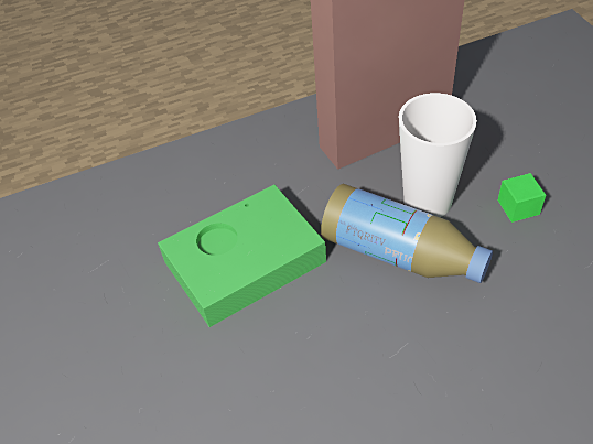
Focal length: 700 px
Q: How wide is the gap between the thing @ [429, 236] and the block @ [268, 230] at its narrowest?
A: 4 mm
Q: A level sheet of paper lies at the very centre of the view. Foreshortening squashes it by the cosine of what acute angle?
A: 40 deg
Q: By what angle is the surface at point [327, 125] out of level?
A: 90 deg
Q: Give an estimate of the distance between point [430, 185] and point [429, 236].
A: 58 mm
